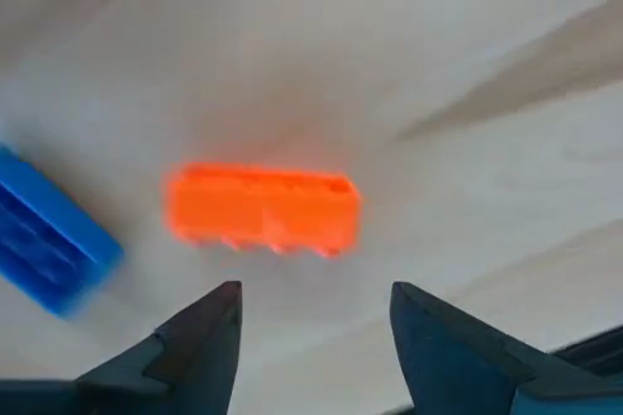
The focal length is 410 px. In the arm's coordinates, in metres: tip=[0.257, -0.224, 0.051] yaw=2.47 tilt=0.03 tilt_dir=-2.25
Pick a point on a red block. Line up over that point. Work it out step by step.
Red block: at (264, 209)
Spot straight below the gripper: (315, 260)
Offset right in the image ~ -0.016 m
Offset up in the image ~ 0.018 m
Image right, in the arm's axes = (cos(yaw), sin(yaw)) = (cos(2.47), sin(2.47)) = (-0.783, 0.622)
Image up, in the arm's axes = (-sin(yaw), cos(yaw)) = (-0.622, -0.783)
Move = offset right * image right + offset up * image up = -0.016 * (-0.783, 0.622) + 0.018 * (-0.622, -0.783) = (0.001, -0.024) m
Goal = tip + move = (0.257, -0.224) + (0.001, -0.024) = (0.258, -0.248) m
Distance to move = sqrt(0.001**2 + (-0.024)**2) = 0.024 m
Lined up before the move (within 0.02 m)? 0.024 >= 0.02, so no
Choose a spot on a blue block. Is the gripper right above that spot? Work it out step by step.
Blue block: at (18, 230)
Spot straight below the gripper: (315, 260)
Offset right in the image ~ -0.110 m
Offset up in the image ~ 0.006 m
Image right, in the arm's axes = (cos(yaw), sin(yaw)) = (cos(2.47), sin(2.47)) = (-0.783, 0.622)
Image up, in the arm's axes = (-sin(yaw), cos(yaw)) = (-0.622, -0.783)
Move = offset right * image right + offset up * image up = -0.110 * (-0.783, 0.622) + 0.006 * (-0.622, -0.783) = (0.082, -0.073) m
Goal = tip + move = (0.257, -0.224) + (0.082, -0.073) = (0.339, -0.297) m
Distance to move = sqrt(0.082**2 + (-0.073)**2) = 0.110 m
Lined up (within 0.02 m)? 0.110 >= 0.02, so no
